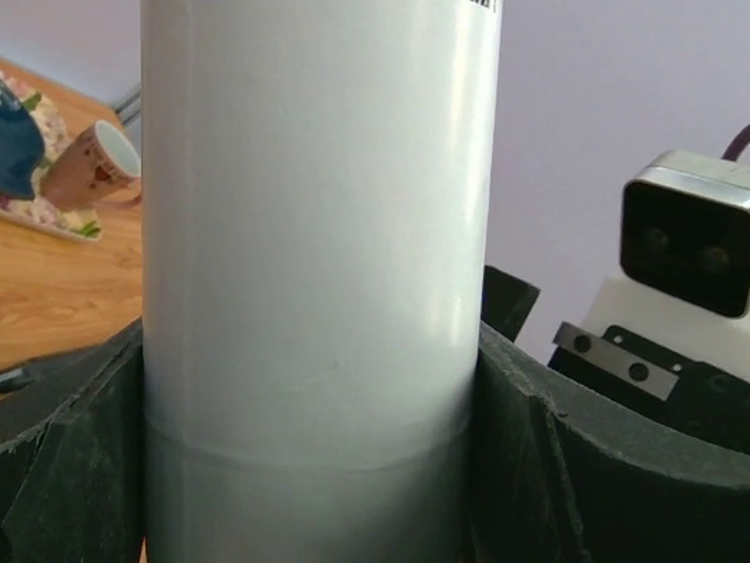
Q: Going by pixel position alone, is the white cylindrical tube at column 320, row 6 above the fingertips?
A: Yes.
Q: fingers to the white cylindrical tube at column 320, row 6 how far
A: Something like 85 mm.
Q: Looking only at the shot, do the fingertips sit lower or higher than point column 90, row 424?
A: In the shot, the fingertips appear higher than point column 90, row 424.
